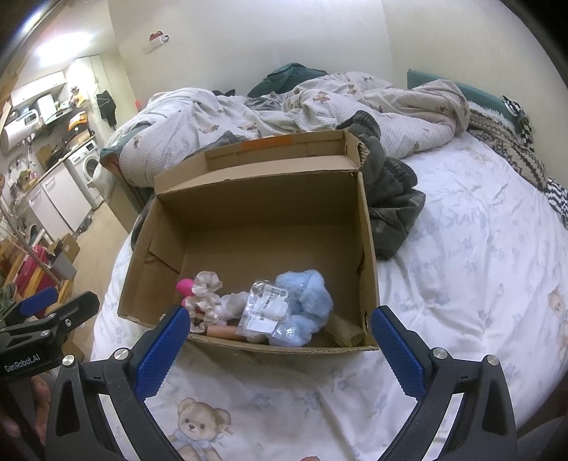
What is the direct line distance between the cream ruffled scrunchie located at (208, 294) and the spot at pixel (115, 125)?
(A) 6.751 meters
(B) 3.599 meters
(B) 3.599 meters
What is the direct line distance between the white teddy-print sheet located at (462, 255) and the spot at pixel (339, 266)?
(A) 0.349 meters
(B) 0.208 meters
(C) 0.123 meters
(B) 0.208 meters
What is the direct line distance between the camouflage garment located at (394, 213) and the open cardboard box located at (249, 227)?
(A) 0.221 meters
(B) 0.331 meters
(A) 0.221 meters
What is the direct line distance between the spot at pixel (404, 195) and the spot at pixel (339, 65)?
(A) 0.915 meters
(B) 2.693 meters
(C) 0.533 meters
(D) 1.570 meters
(D) 1.570 meters
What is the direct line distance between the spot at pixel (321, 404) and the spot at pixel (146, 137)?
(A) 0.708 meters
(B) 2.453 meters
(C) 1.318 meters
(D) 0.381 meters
(A) 0.708 meters
